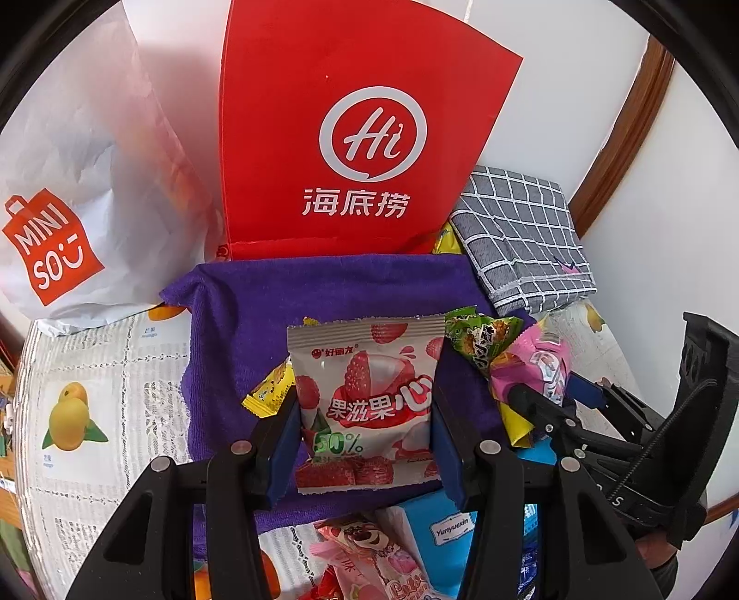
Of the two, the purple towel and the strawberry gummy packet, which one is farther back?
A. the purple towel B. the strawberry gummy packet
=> A. the purple towel
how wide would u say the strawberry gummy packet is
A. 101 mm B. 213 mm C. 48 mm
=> C. 48 mm
